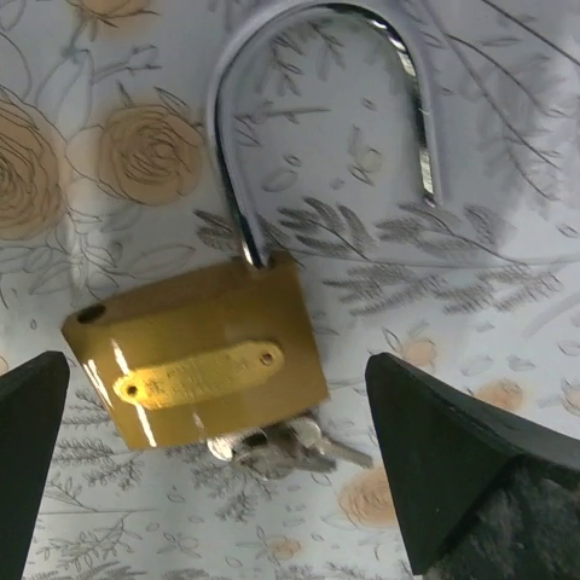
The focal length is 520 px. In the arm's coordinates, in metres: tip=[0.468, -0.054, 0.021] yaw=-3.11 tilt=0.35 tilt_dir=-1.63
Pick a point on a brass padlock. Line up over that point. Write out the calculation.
Brass padlock: pixel (198, 355)
Where the gripper would land: (217, 360)
Error right in the image ≈ -0.006 m
Error up in the image ≈ 0.004 m
Image right, in the arm's axes = (cos(yaw), sin(yaw)) = (cos(-3.11), sin(-3.11)) = (-1.000, -0.032)
Image up, in the arm's axes = (-sin(yaw), cos(yaw)) = (0.032, -1.000)
Move = error right * image right + error up * image up = -0.006 * (-1.000, -0.032) + 0.004 * (0.032, -1.000) = (0.006, -0.004) m
Target = tip + move = (0.468, -0.054) + (0.006, -0.004) = (0.474, -0.058) m
Distance to move = sqrt(0.006^2 + (-0.004)^2) = 0.007 m
Lined up to begin with (within 0.02 m)? 0.007 < 0.02, so yes
